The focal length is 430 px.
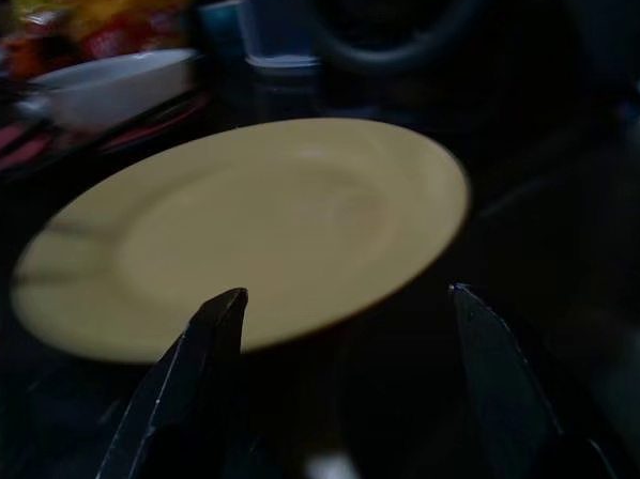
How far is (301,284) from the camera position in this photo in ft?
0.586

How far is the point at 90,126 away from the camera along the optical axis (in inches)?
15.26

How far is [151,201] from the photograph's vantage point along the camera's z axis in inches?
10.71

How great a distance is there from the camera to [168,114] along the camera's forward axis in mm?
398

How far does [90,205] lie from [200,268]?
10.6cm

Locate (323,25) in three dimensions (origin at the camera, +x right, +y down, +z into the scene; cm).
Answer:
(0.3, -15.4, 30.8)

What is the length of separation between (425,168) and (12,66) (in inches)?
24.27

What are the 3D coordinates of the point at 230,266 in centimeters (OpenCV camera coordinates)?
(-4.2, 1.2, 20.0)

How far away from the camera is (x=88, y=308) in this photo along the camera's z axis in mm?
182

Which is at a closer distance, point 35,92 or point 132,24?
point 35,92

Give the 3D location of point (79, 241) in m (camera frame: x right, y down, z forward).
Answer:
(-0.130, 0.001, 0.233)

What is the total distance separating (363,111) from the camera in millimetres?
328

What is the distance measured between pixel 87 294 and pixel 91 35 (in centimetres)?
51.8

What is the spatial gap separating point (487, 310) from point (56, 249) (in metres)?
0.218

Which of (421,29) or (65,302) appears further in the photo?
(421,29)

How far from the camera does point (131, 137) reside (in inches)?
14.01

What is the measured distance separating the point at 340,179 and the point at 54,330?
0.539 feet

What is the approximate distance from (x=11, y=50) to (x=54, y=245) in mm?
514

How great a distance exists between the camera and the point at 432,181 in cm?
21.3

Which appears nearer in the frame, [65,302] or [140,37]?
[65,302]

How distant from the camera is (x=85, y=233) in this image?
0.785 feet

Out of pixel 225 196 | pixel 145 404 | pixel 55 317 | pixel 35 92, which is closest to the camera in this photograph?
pixel 145 404

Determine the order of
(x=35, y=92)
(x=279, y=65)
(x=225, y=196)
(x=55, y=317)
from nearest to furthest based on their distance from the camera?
(x=55, y=317) → (x=225, y=196) → (x=35, y=92) → (x=279, y=65)
